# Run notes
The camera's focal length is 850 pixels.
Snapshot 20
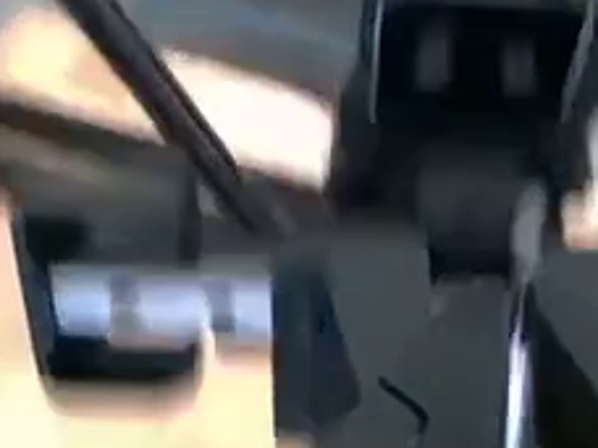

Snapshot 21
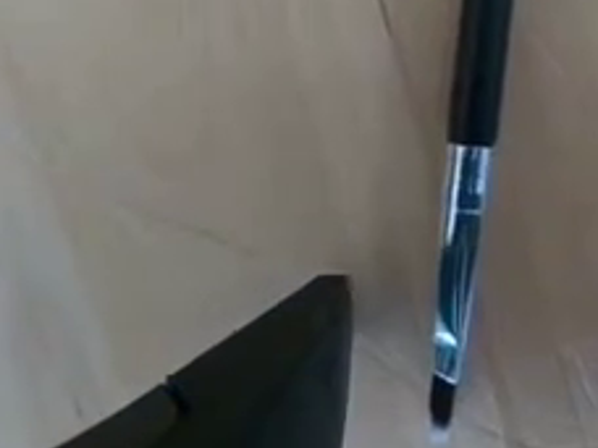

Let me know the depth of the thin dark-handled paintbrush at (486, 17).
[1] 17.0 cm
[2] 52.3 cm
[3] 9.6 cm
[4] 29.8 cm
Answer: 3
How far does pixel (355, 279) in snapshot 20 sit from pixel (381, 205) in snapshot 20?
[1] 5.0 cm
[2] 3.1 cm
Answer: 2
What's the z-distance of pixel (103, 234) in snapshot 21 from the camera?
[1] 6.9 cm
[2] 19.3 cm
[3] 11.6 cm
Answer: 3
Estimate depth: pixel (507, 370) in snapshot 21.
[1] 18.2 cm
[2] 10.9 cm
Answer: 2
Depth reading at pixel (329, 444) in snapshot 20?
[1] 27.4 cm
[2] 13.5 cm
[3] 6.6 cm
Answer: 3
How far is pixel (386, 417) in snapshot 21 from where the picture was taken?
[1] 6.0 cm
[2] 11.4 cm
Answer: 2
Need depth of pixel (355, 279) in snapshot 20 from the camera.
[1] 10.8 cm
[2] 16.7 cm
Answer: 2
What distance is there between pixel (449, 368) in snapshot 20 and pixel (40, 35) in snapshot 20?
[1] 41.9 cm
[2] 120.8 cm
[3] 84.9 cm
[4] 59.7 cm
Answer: 4
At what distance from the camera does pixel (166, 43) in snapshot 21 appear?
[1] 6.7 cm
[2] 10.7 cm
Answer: 2
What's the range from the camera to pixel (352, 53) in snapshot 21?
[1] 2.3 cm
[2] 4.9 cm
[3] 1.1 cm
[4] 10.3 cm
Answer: 4
